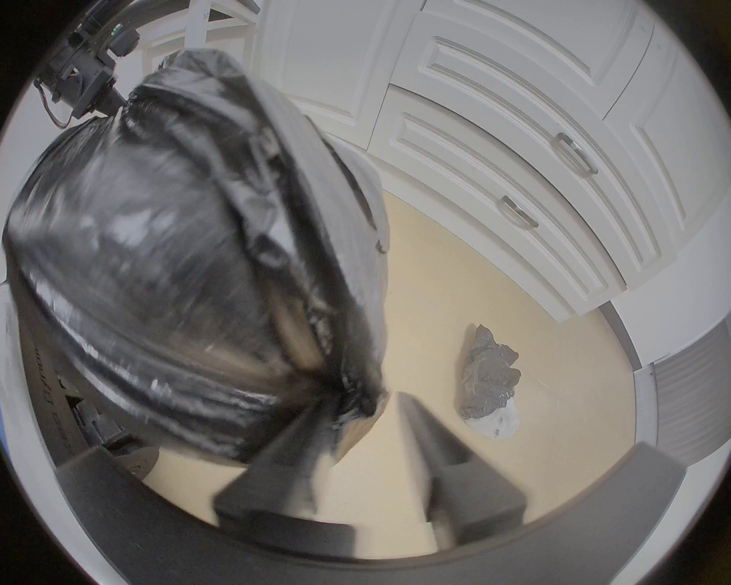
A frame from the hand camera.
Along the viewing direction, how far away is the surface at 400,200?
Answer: 52 centimeters
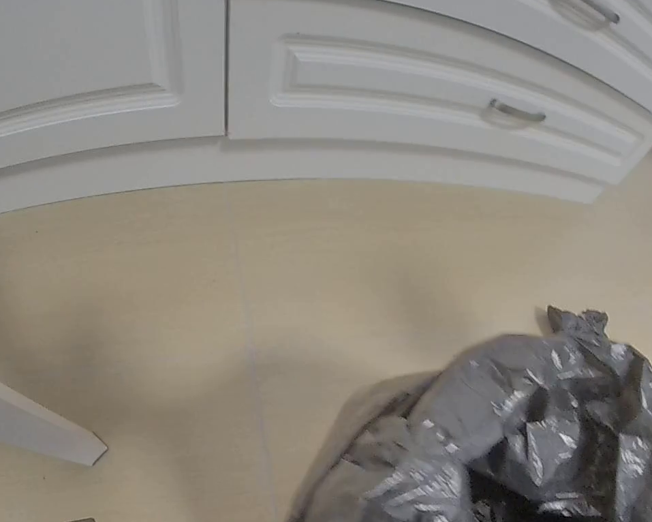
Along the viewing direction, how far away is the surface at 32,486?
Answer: 21 centimeters
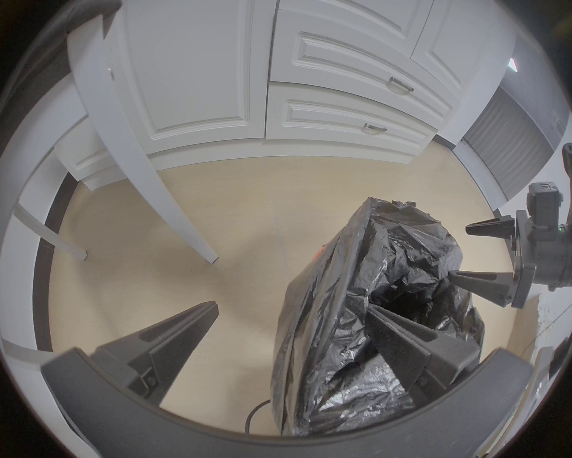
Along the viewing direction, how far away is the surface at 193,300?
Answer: 30 centimeters
